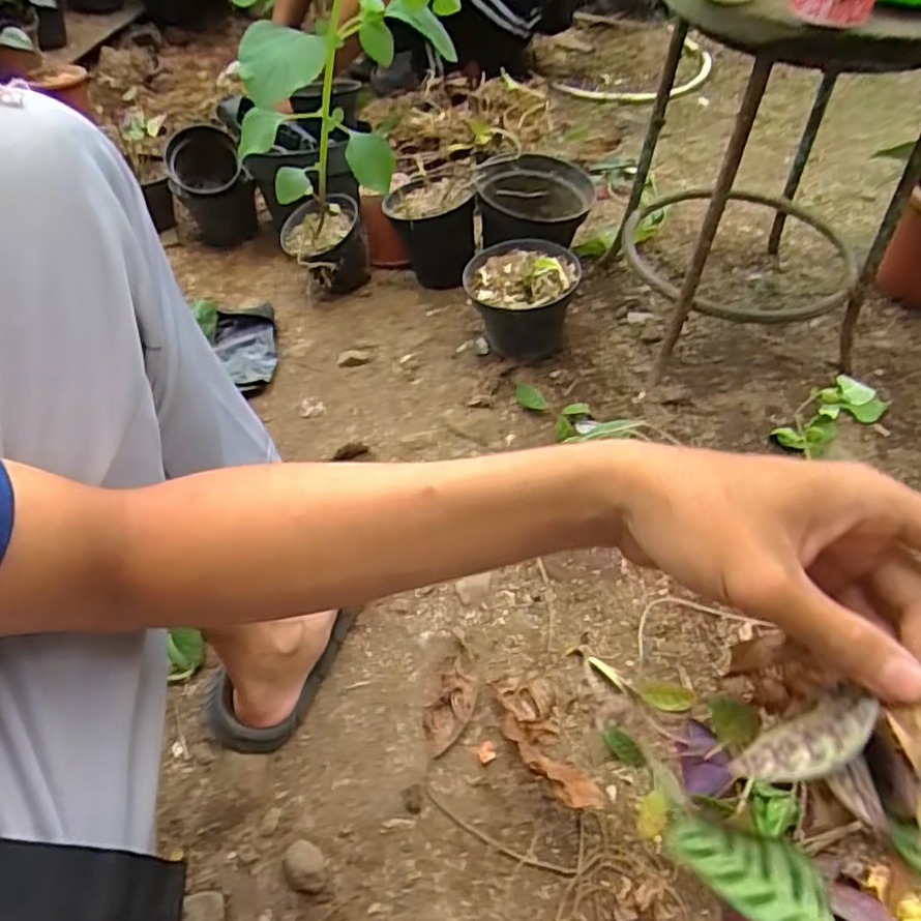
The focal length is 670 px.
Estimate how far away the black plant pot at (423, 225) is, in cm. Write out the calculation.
Opposite edges: (433, 175), (432, 290)
Real size ≈ 17.4 cm
Size in the image = √((433 - 432)² + (290 - 175)²) = 115 px
Distance = focal length · real size / size in the image = 670 · 17.4 / 115 = 101.4 cm
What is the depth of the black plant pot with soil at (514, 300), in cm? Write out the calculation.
Opposite edges: (521, 239), (521, 362)
Real size ≈ 16.5 cm
Size in the image = 362 - 239 = 123 px
Distance = focal length · real size / size in the image = 670 · 16.5 / 123 = 89.9 cm
